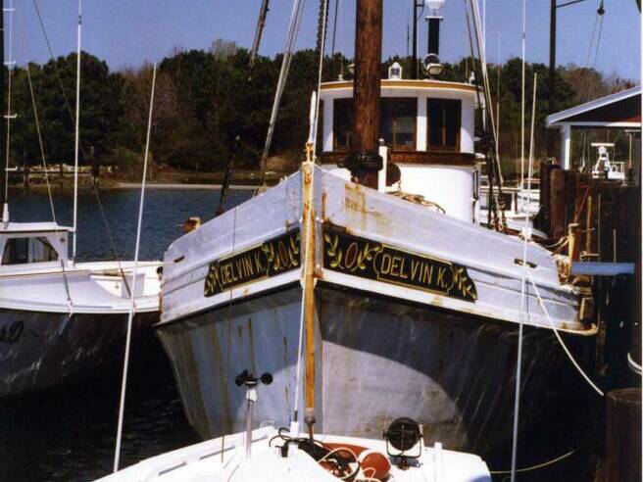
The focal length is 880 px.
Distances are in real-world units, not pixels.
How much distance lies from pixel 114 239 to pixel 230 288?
102 ft

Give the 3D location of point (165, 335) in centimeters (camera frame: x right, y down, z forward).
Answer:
(-200, 121, 1132)

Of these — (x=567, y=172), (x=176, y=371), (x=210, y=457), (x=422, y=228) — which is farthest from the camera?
(x=567, y=172)

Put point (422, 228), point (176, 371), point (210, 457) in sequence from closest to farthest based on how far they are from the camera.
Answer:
1. point (210, 457)
2. point (422, 228)
3. point (176, 371)

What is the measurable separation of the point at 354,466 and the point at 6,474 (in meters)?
6.54

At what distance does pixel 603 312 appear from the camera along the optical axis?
614 inches

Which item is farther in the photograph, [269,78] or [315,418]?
[269,78]

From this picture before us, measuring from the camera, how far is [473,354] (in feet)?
32.8

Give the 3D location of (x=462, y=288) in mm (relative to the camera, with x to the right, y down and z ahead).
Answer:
(1524, 515, 9578)

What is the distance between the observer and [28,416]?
14.7m

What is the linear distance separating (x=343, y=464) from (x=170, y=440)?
22.6 feet

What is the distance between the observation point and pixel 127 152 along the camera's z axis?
7431 cm

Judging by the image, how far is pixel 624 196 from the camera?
14.8 meters

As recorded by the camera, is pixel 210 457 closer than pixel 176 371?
Yes

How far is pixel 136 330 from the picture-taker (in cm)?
1716

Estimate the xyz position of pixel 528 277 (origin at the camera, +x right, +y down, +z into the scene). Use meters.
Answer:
(2.41, 0.43, 10.26)

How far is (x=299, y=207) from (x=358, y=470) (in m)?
2.67

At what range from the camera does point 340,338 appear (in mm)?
9125

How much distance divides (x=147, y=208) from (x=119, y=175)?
20088 mm

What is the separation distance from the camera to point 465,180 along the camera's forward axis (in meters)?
12.6

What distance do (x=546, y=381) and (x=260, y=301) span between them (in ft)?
15.3

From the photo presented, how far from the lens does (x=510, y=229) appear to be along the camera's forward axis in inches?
615
